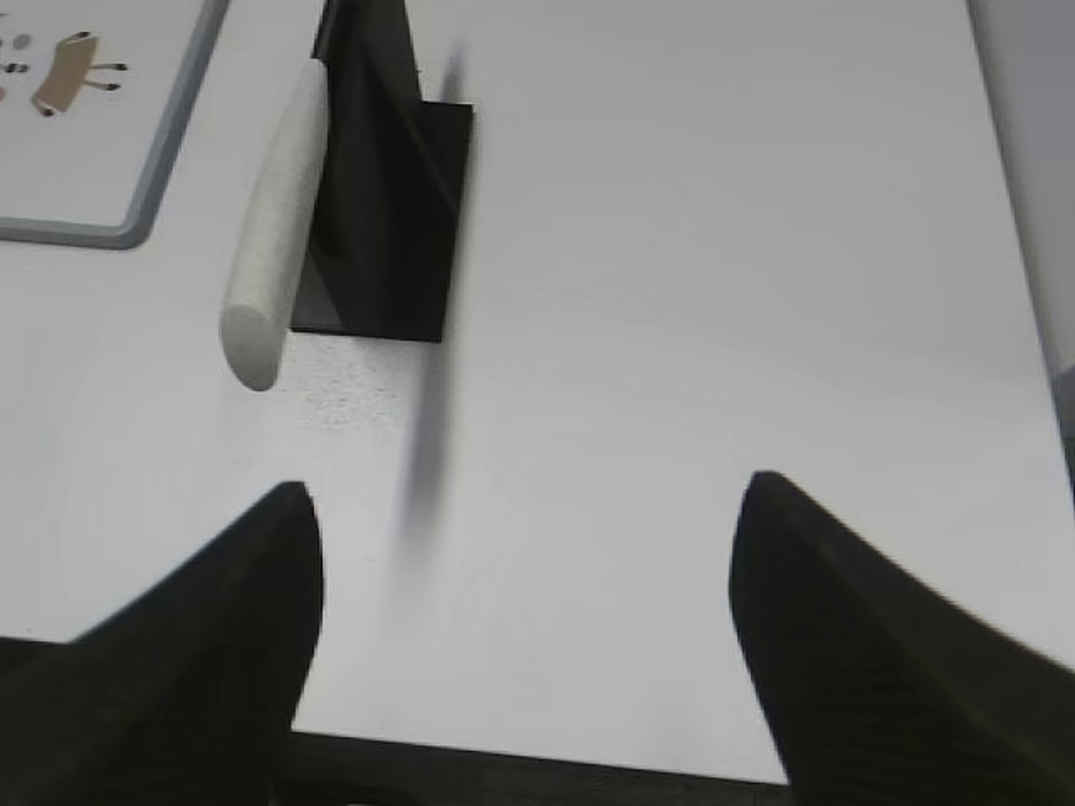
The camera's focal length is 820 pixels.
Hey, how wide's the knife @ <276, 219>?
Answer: 2.1 cm wide.
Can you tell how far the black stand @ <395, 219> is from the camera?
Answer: Estimated at 42.3 cm.
